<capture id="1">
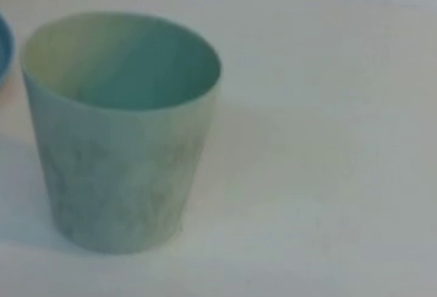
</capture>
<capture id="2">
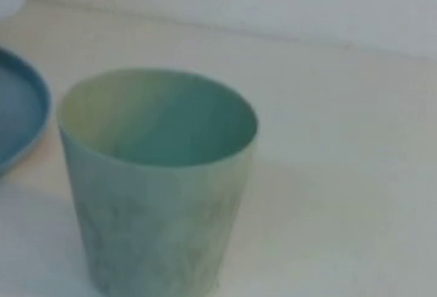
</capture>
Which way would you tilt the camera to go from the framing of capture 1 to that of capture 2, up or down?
Up
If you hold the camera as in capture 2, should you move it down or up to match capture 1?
Down
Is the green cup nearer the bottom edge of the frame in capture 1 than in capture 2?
No
